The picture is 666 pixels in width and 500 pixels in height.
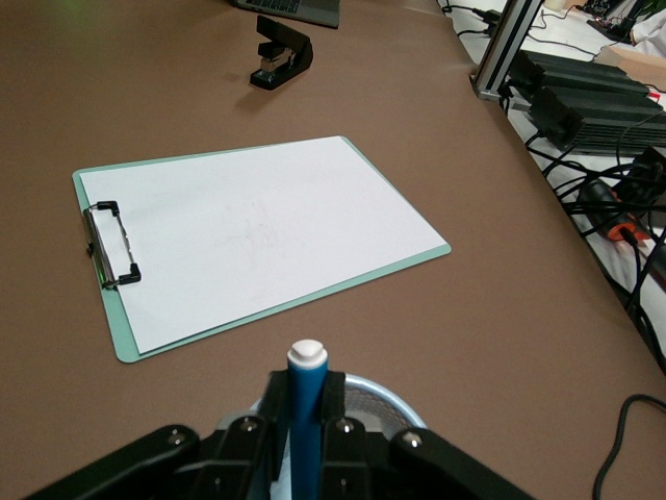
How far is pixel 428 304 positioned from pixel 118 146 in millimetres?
356

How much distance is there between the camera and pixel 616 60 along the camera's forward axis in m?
1.021

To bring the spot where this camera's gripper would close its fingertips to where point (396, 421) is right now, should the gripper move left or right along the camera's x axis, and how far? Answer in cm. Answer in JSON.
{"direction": "right", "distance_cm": 3.8}

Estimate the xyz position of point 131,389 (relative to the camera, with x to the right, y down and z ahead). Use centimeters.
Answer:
(-12.9, 8.7, 25.3)

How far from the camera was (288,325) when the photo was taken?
1.017 feet

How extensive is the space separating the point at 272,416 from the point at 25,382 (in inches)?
8.18

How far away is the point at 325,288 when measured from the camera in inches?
13.42

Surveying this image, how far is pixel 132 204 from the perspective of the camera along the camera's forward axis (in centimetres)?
36.3

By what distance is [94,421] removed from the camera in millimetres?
236

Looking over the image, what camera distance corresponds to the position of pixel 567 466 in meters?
0.274

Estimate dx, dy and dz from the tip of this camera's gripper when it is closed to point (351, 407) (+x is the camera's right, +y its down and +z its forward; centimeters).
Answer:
(1.8, 1.4, 2.6)

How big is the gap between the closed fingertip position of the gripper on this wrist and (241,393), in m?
0.119

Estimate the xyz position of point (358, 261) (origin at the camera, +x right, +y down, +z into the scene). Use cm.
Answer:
(2.1, 0.9, 37.0)

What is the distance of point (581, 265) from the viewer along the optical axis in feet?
1.433

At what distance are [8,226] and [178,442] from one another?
1.040ft

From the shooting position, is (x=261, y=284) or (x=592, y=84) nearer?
(x=261, y=284)

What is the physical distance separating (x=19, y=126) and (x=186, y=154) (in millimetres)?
169

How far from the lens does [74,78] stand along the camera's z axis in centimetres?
50.0

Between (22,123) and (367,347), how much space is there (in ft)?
1.391

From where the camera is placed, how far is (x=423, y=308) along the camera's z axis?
349 millimetres

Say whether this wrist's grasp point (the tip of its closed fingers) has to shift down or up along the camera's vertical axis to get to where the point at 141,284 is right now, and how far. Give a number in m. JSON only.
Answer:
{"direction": "up", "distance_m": 0.035}

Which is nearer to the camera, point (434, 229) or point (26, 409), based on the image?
point (26, 409)

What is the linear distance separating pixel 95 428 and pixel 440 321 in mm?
258

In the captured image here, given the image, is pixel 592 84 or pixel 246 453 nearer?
pixel 246 453

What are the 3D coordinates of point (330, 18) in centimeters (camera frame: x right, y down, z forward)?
(-1.1, -50.1, 85.7)

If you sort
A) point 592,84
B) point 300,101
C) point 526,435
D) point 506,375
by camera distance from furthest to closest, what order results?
point 592,84, point 300,101, point 506,375, point 526,435

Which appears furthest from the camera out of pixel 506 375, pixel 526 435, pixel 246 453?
pixel 506 375
